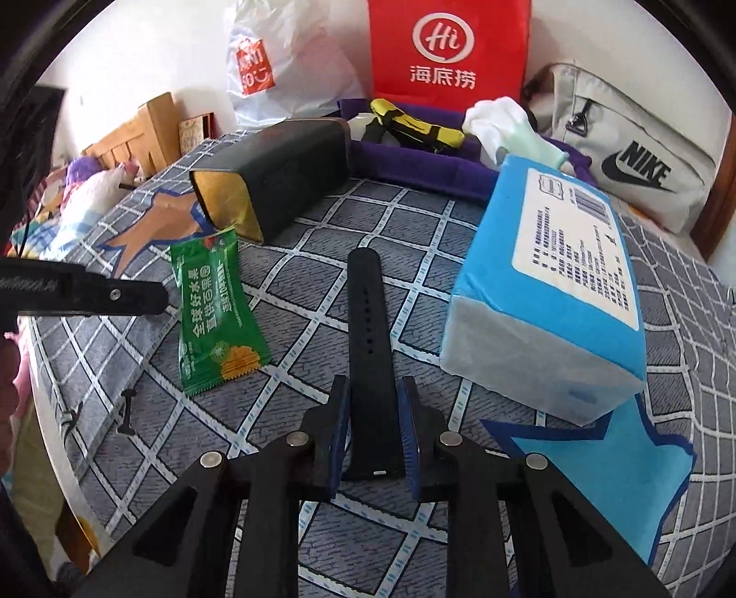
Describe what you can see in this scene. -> A black gripper reaches over a patterned fabric surface, with a black strap between its jaws. Around it are a green snack packet, a blue and white soft pack and a dark box-like object. Behind them are a purple tray of items, a white plastic bag, a red bag with Chinese writing and a pale Nike bag.
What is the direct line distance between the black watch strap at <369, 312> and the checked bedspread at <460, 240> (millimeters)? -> 91
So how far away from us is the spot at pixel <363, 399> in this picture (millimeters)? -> 119
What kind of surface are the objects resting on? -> They rest on a grey fabric cover with a pale grid pattern and large star shapes.
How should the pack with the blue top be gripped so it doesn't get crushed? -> Gently, by its sides, without squeezing hard.
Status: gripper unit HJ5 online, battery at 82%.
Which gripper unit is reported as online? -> Unit HJ5.
